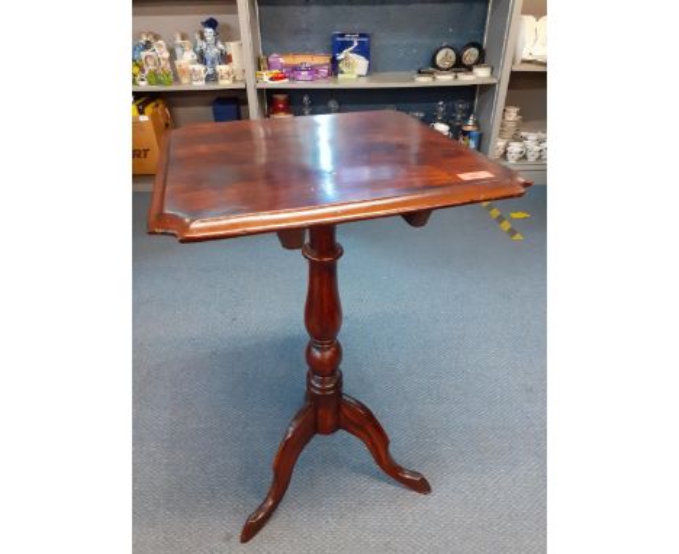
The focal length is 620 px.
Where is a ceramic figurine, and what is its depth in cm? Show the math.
Position in the image: (209, 48)
Endpoints: (208, 18), (212, 80)
Size in the image = sqrt((212 - 208)^2 + (80 - 18)^2) = 62 px
Physical size: about 22.1 cm
Depth = focal length * physical size / size in the image = 620 * 22.1 / 62 = 221.0 cm
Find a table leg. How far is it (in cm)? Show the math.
Position in the image: (325, 387)
Endpoints: (250, 538), (331, 225)
Size in the image = sqrt((331 - 250)^2 + (538 - 225)^2) = 323 px
Physical size: about 64.5 cm
Depth = focal length * physical size / size in the image = 620 * 64.5 / 323 = 123.8 cm
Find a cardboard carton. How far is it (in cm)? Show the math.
Position in the image: (148, 137)
Endpoints: (140, 174), (158, 100)
Size in the image = sqrt((158 - 140)^2 + (174 - 100)^2) = 76 px
Physical size: about 28.0 cm
Depth = focal length * physical size / size in the image = 620 * 28.0 / 76 = 228.4 cm
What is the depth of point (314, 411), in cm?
124.6
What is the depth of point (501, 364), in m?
1.553
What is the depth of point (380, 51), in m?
2.330
